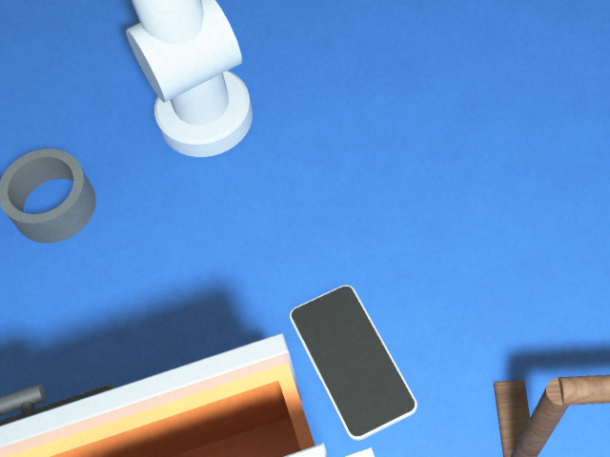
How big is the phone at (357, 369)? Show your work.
True size ~ 15.6 cm
Edge pixels: (320, 295), (386, 426)
Size in the image = sqrt((386 - 320)**2 + (426 - 295)**2) = 147 px
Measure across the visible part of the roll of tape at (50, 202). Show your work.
True size ~ 11.0 cm
Edge pixels: (22, 156), (71, 237)
Size in the image = sqrt((71 - 22)**2 + (237 - 156)**2) = 95 px
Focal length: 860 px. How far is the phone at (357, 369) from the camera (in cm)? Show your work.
Depth = focal length * true size / size in the image = 860 * 15.6 / 147 = 91.3 cm
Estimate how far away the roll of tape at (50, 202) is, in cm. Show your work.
Depth = focal length * true size / size in the image = 860 * 11.0 / 95 = 99.6 cm
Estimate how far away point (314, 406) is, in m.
0.878
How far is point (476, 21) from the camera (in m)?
1.102
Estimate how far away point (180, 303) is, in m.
0.946
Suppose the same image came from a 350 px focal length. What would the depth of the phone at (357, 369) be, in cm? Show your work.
Depth = focal length * true size / size in the image = 350 * 15.6 / 147 = 37.1 cm
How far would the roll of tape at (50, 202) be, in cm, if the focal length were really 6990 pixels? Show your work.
Depth = focal length * true size / size in the image = 6990 * 11.0 / 95 = 809.4 cm
